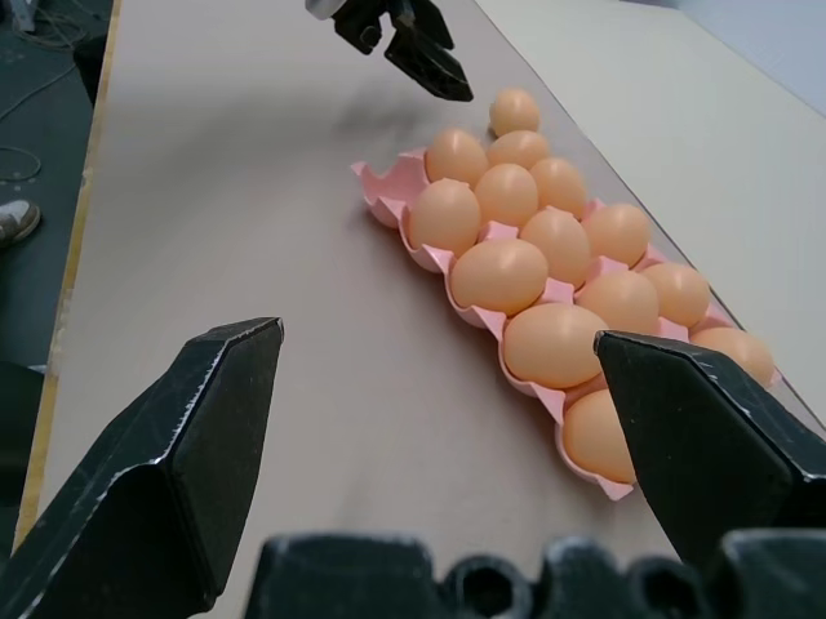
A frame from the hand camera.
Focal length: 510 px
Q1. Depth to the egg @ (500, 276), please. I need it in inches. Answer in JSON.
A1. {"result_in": 10.2}

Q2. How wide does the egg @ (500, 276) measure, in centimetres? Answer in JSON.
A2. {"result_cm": 4.7}

